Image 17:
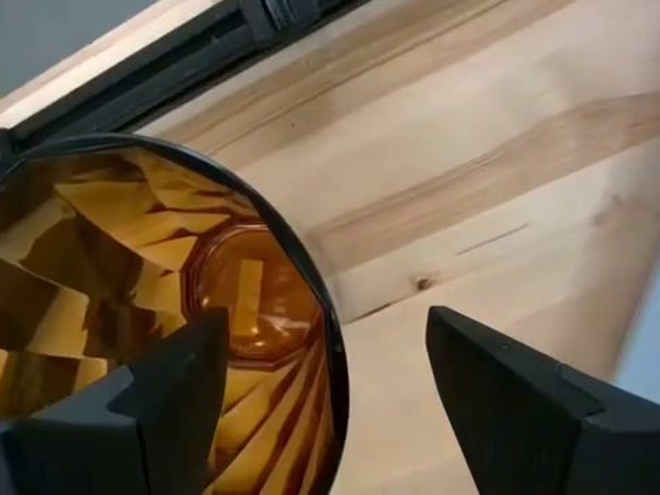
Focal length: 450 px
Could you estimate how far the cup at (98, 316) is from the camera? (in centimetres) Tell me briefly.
Maybe 18.4 cm.

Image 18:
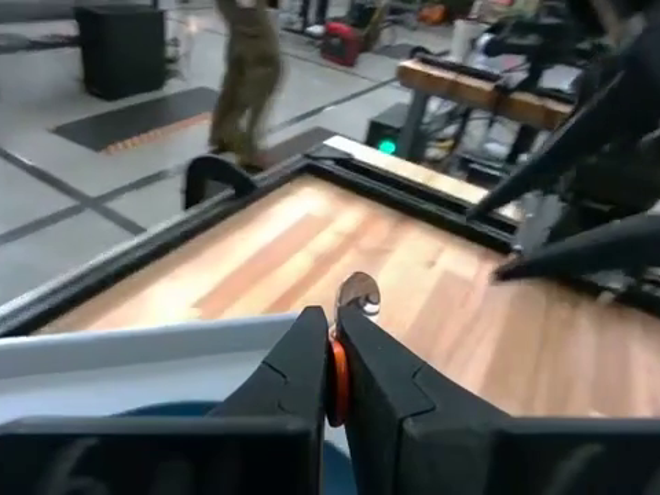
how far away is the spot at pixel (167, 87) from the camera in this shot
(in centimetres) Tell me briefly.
340.5 cm from the camera.

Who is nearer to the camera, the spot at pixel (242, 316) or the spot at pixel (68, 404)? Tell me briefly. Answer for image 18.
That would be the spot at pixel (68, 404).

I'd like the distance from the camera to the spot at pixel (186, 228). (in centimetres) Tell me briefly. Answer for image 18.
Depth: 47.2 cm.

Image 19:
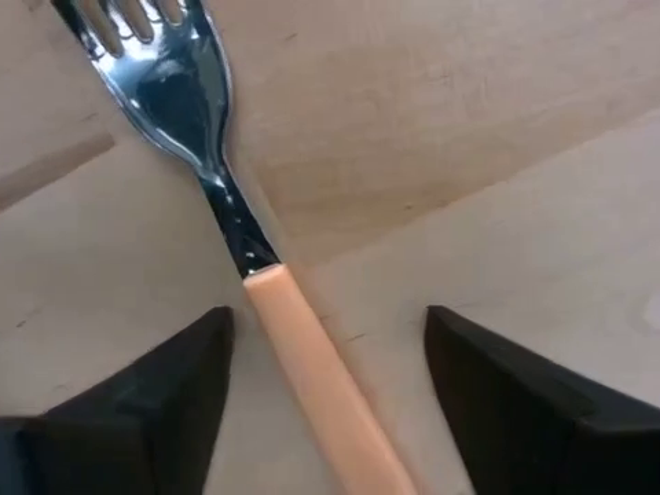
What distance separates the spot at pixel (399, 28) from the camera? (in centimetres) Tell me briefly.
The depth is 9.1 cm.

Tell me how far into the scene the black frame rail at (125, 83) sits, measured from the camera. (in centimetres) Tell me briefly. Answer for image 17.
Around 17.7 cm.

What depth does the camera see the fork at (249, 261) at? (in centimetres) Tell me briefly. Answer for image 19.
Looks like 10.3 cm.

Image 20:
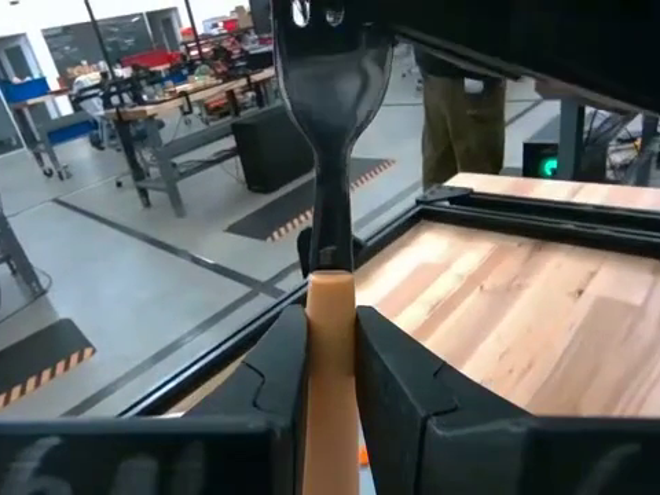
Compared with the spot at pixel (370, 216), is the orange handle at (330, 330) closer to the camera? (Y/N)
Y

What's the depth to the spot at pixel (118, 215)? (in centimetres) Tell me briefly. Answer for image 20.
The spot at pixel (118, 215) sits about 356.2 cm away.

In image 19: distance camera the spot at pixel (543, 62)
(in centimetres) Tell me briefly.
It's about 9.7 cm away.

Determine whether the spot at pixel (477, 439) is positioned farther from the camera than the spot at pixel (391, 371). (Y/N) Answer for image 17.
N

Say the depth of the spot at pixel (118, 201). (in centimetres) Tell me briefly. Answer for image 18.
That's 202.9 cm.

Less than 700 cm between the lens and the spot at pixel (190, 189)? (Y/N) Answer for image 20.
Y

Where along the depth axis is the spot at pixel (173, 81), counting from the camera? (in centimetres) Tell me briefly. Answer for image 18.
About 355.9 cm from the camera.

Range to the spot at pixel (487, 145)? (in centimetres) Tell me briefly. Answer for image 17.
It's 17.8 cm away.

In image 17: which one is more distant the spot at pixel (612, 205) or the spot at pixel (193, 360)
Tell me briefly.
The spot at pixel (612, 205) is more distant.

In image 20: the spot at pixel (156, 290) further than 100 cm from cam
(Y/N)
Y

